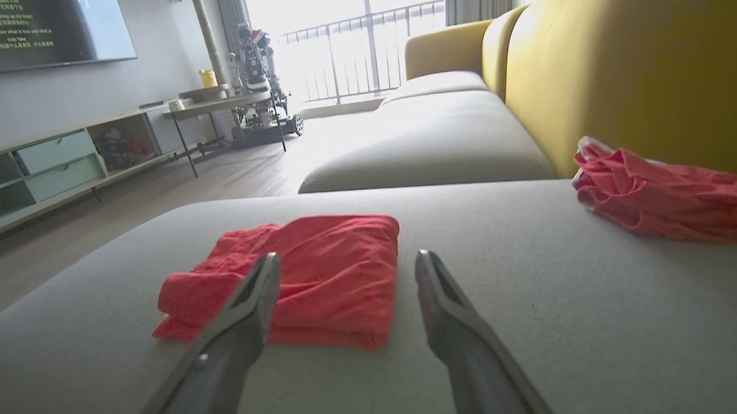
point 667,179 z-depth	12.4 inches
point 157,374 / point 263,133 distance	120.7 inches
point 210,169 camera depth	99.1 inches
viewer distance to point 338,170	31.3 inches
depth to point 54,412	9.6 inches
